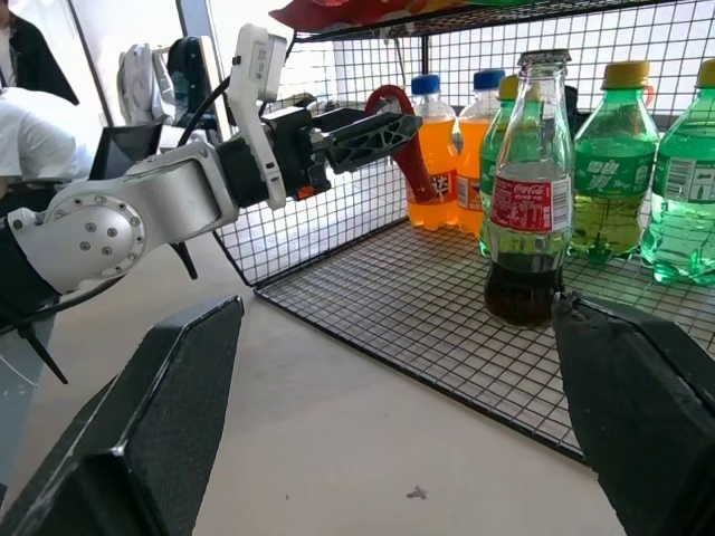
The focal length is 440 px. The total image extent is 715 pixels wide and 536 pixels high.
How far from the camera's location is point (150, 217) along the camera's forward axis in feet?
0.890

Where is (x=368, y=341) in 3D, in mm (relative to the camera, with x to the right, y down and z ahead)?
(12, 54, 316)

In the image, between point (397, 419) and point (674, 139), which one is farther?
point (674, 139)

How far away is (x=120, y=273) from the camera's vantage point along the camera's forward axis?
27.3cm

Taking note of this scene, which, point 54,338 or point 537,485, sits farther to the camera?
point 54,338

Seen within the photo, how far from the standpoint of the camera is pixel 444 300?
355 millimetres

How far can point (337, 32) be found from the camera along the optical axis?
340mm

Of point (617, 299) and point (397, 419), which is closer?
point (397, 419)

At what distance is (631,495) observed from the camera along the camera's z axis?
0.070 metres

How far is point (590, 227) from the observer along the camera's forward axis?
0.367 metres

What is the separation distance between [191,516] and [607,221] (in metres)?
0.380

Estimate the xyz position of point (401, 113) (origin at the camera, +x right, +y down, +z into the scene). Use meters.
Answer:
(0.035, -0.109, 0.312)

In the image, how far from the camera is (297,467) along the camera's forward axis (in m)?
0.228

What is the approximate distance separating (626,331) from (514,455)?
17.4cm

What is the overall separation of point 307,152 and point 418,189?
0.439ft

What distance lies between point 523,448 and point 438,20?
0.934 ft

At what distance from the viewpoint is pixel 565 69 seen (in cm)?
25.6

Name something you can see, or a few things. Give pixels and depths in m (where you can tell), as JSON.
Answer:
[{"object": "person", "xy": [34, 122]}, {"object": "bottle", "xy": [525, 201], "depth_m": 0.278}]
